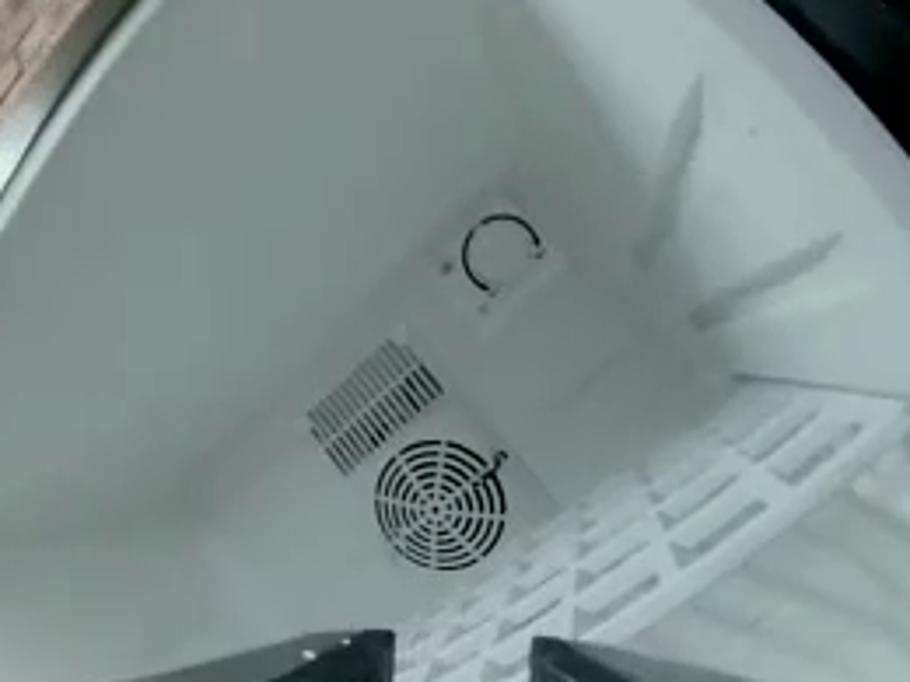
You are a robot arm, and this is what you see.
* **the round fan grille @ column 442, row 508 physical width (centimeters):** 7.9
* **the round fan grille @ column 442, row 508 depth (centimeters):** 30.6
